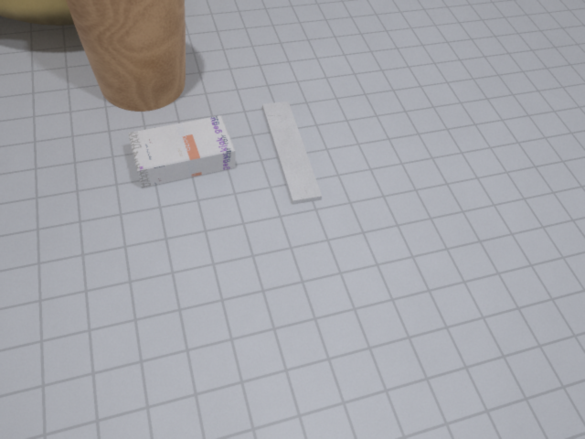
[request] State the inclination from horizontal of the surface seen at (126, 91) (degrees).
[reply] 85
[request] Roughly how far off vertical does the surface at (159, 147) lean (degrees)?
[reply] 90
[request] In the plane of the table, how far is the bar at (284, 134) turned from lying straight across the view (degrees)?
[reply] 75
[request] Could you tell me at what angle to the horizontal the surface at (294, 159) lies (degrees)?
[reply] 0
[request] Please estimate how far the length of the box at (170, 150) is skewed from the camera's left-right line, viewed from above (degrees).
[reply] 20
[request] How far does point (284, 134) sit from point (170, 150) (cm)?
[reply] 7
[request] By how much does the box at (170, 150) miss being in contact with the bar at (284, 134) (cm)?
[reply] 3
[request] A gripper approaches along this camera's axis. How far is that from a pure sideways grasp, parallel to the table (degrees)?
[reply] 55
